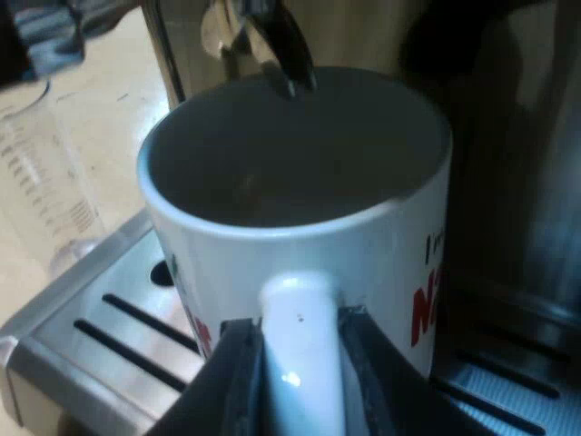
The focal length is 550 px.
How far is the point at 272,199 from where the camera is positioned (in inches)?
7.40

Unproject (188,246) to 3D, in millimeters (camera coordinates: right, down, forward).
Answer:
(-27, 5, 135)

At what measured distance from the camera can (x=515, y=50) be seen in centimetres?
15.5

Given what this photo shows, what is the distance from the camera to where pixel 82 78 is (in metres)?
0.529

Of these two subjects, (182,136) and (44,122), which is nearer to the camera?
(182,136)

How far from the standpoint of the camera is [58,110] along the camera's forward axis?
1.602 ft

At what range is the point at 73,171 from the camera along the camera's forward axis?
0.291 meters

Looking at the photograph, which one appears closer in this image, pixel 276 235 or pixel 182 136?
pixel 276 235

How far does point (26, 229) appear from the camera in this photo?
0.299 m

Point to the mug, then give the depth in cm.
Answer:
(362,246), 12.5 cm

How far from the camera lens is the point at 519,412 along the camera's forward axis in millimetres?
190

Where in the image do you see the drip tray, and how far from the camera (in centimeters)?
[82, 338], 23.1 centimeters

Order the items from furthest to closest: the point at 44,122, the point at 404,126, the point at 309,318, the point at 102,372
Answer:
1. the point at 44,122
2. the point at 102,372
3. the point at 404,126
4. the point at 309,318

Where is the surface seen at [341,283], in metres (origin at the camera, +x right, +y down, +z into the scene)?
(0.010, 0.013, 0.129)

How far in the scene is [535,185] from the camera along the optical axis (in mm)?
181

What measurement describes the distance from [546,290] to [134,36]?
51.5 centimetres

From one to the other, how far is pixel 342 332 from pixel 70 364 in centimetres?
15.8

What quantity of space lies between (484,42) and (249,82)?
0.232ft

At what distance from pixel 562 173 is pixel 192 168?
114mm
